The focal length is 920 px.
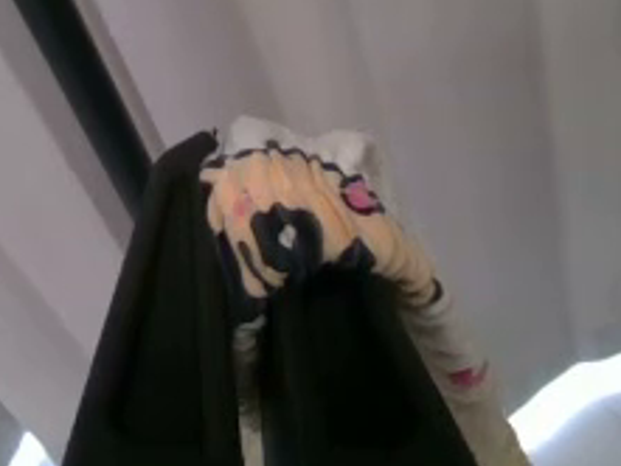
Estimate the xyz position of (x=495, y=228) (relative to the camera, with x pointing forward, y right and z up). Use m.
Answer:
(1.067, 0.199, 0.006)

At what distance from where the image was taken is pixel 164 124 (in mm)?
865

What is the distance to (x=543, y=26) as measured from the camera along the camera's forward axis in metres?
0.872

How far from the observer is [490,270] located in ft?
3.670

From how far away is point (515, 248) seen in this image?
3.607 feet

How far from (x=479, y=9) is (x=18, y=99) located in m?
0.425

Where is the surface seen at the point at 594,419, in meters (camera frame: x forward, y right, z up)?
(1.270, 0.356, -0.240)

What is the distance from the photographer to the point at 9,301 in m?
1.054

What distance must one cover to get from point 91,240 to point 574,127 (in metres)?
0.518

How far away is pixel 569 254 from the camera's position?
1137 millimetres

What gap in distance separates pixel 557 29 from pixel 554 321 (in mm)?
456

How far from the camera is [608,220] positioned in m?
1.106

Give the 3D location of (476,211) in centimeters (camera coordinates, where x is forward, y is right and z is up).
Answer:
(103.6, 17.3, 2.4)

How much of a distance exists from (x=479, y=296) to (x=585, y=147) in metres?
0.236

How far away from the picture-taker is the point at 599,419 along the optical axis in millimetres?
1269

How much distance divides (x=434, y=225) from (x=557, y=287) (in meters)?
0.224

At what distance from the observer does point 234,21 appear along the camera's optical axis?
80.5 cm

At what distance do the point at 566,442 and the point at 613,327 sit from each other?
16.0 cm
